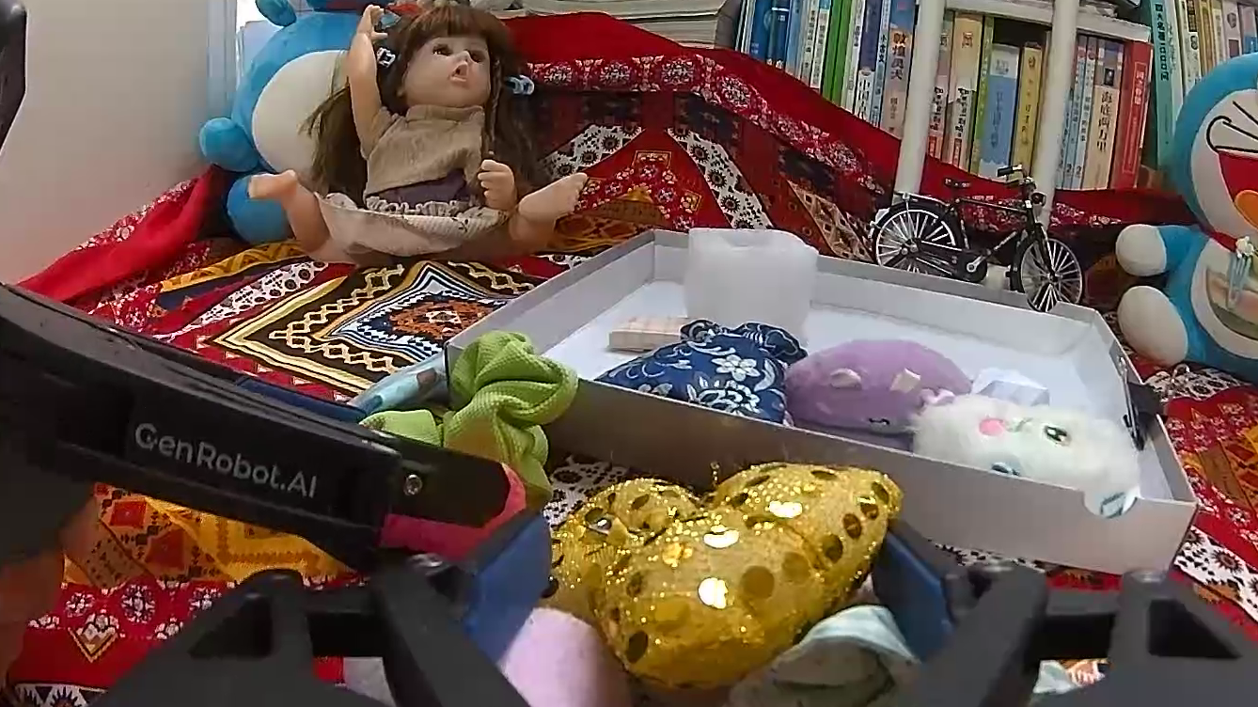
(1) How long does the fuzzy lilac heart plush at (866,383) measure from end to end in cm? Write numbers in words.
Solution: seven centimetres
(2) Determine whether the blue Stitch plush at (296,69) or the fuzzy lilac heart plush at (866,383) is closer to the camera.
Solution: the fuzzy lilac heart plush
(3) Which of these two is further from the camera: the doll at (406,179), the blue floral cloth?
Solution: the doll
